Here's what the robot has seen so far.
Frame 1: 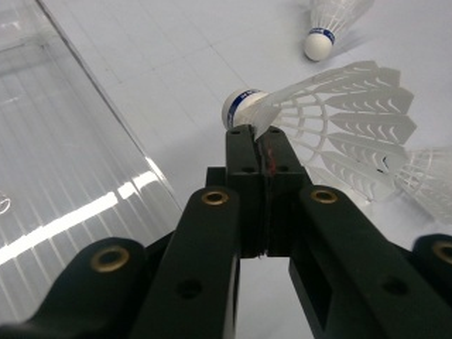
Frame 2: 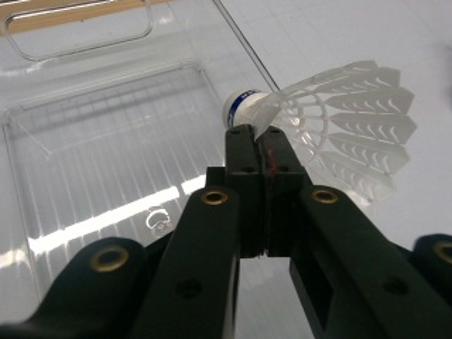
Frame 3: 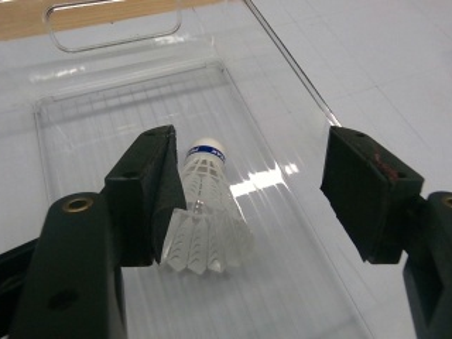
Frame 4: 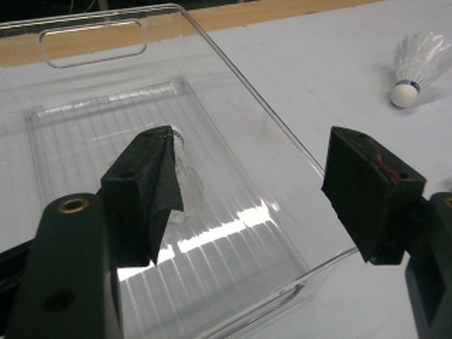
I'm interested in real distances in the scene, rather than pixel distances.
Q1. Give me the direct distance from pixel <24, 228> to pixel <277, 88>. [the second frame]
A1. Close to 8.2 inches.

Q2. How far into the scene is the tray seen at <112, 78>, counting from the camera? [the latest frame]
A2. 12.8 inches.

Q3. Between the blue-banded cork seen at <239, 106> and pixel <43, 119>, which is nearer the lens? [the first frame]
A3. The blue-banded cork seen at <239, 106>, it seems.

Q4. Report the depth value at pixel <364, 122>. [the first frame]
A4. It's about 5.4 inches away.

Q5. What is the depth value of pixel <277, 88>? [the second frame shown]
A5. I'd estimate 10.1 inches.

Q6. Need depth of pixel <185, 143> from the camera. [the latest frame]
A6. Maybe 10.8 inches.

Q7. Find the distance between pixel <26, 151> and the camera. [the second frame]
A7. Around 8.4 inches.

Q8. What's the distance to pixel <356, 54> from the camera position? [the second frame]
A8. It's about 11.2 inches away.

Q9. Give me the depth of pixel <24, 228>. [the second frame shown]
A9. 7.5 inches.

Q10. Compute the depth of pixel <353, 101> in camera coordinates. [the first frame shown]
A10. I'd estimate 5.2 inches.

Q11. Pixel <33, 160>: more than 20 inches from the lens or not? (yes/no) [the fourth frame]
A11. no

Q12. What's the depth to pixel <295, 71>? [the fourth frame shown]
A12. Depth: 14.1 inches.

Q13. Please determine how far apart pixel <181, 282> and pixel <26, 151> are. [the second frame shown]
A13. I'd say 8.1 inches.

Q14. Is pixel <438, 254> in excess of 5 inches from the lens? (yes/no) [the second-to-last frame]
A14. no

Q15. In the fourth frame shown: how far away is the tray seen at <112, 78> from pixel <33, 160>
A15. Somewhere around 4.7 inches.

